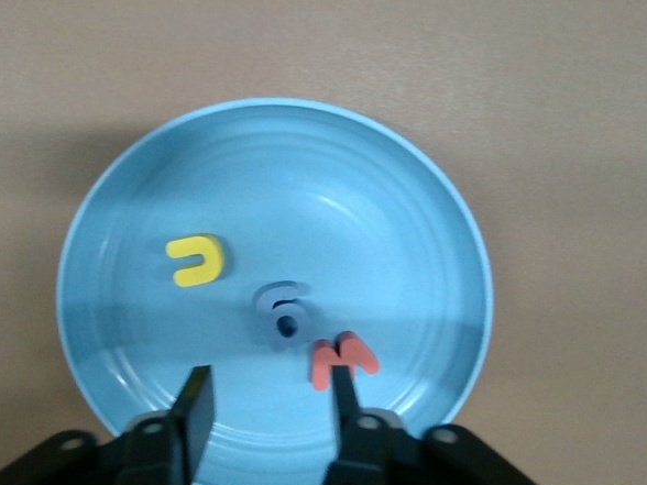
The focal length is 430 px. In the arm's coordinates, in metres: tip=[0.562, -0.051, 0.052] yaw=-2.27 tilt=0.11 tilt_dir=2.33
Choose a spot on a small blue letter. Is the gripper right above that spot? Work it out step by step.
Small blue letter: pixel (284, 313)
Going straight down, the gripper lands at: (278, 330)
Error right in the image ≈ 0.004 m
Error up in the image ≈ 0.008 m
Image right, in the arm's axes = (cos(yaw), sin(yaw)) = (cos(-2.27), sin(-2.27)) = (-0.644, -0.765)
Image up, in the arm's axes = (-sin(yaw), cos(yaw)) = (0.765, -0.644)
Move = error right × image right + error up × image up = 0.004 × (-0.644, -0.765) + 0.008 × (0.765, -0.644) = (0.004, -0.008) m
Target = tip + move = (0.562, -0.051) + (0.004, -0.008) = (0.566, -0.059) m
Length of the move = √(0.004² + (-0.008)²) = 0.009 m
Lined up (within 0.02 m)? 0.009 < 0.02, so yes
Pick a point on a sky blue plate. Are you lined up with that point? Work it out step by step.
Sky blue plate: pixel (385, 218)
Going straight down, the gripper lands at: (278, 330)
Error right in the image ≈ 0.052 m
Error up in the image ≈ 0.054 m
Image right, in the arm's axes = (cos(yaw), sin(yaw)) = (cos(-2.27), sin(-2.27)) = (-0.644, -0.765)
Image up, in the arm's axes = (-sin(yaw), cos(yaw)) = (0.765, -0.644)
Move = error right × image right + error up × image up = 0.052 × (-0.644, -0.765) + 0.054 × (0.765, -0.644) = (0.008, -0.075) m
Target = tip + move = (0.562, -0.051) + (0.008, -0.075) = (0.570, -0.126) m
Length of the move = √(0.008² + (-0.075)²) = 0.075 m
Lined up (within 0.02 m)? 0.075 ≥ 0.02, so no
